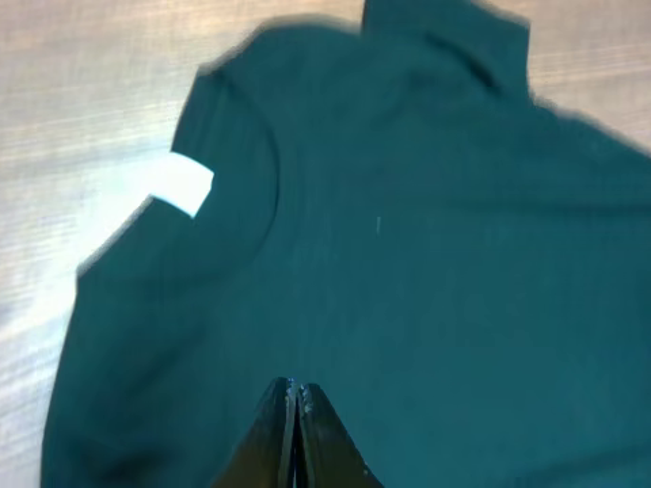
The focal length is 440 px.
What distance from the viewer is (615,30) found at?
18.94 inches

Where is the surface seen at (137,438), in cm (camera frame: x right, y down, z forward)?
(-11.7, 12.1, 26.6)

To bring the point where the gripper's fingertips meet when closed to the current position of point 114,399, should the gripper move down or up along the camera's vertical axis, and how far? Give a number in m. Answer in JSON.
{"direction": "down", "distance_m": 0.063}

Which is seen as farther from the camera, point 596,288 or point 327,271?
point 596,288

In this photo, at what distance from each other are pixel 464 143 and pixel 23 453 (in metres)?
0.392

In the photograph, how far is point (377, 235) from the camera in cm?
34.6

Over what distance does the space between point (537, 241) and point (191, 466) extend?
0.327m

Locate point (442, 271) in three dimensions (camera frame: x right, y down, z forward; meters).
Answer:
(0.093, 0.022, 0.357)

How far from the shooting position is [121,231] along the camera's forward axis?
288mm

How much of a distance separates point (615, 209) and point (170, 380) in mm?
418

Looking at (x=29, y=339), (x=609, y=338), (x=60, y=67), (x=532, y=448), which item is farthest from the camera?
(x=609, y=338)

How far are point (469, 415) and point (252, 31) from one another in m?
0.343

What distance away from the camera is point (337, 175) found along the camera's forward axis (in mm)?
346

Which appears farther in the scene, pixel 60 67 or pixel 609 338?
pixel 609 338

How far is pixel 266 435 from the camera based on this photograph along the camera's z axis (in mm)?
67

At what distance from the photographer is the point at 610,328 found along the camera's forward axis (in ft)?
1.302

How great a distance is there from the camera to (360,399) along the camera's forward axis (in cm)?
31.5

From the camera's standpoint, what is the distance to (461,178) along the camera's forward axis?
38.1 centimetres

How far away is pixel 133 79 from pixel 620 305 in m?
0.448

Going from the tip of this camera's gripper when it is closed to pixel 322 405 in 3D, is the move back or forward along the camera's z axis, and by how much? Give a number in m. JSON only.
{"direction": "back", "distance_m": 0.017}

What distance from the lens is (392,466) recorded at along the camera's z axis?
0.312m

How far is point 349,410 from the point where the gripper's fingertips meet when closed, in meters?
0.232

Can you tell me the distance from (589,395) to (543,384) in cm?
4.6

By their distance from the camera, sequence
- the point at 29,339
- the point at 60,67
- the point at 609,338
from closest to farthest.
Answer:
the point at 29,339, the point at 60,67, the point at 609,338

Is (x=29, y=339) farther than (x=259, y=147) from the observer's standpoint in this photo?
No

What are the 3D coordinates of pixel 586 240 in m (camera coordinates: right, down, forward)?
(0.235, -0.003, 0.409)

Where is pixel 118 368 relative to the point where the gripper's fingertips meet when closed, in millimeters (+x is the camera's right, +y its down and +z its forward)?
(-124, 45, 175)
